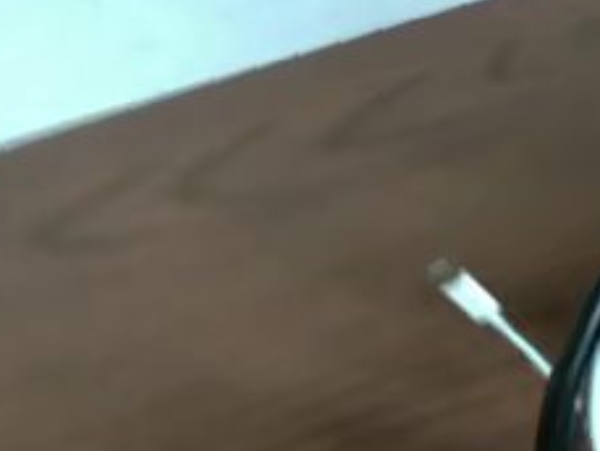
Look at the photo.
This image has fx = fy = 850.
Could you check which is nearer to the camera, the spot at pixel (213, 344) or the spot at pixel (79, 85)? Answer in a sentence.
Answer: It's the spot at pixel (213, 344).
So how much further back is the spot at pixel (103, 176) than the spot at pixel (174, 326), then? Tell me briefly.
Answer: Looks like 9.6 centimetres.
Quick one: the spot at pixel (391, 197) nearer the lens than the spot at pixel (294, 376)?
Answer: no
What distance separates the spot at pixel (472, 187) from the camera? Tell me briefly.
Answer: Around 53.8 centimetres.
